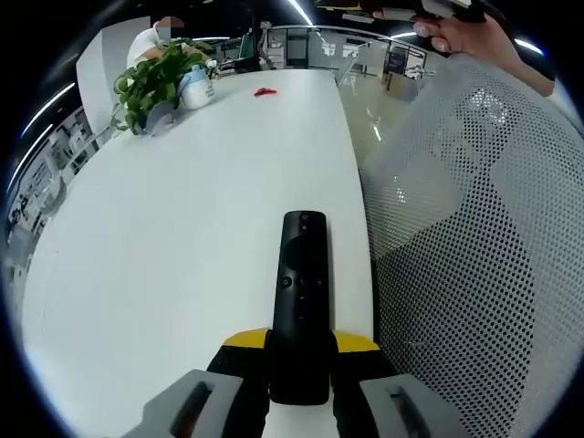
Prompt: Please report the distance between the lens and the long black remote control @ <302, 297>. Round it.
Response: 11 cm

Prompt: Out of point <188, 342> and the white spray bottle @ <194, 91>, which one is the farther away?
Response: The white spray bottle @ <194, 91>

Prompt: Camera distance of point <307, 108>? Round it.
Response: 38 cm

Prompt: How far is the long black remote control @ <302, 297> located from point <253, 258>? Round it.
Response: 7 cm

